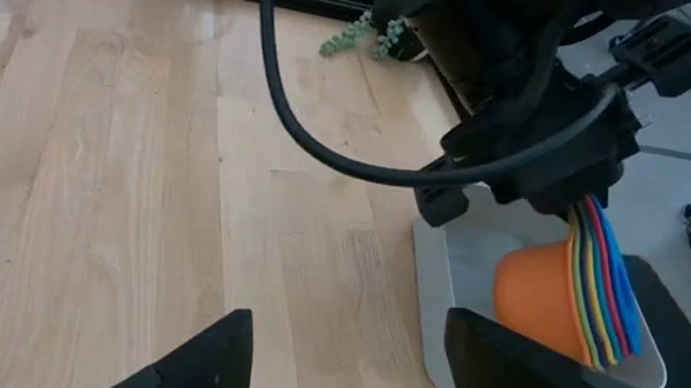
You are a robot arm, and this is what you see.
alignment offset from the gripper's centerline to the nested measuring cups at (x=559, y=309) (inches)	right: 6, down: 3
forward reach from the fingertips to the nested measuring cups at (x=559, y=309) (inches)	6
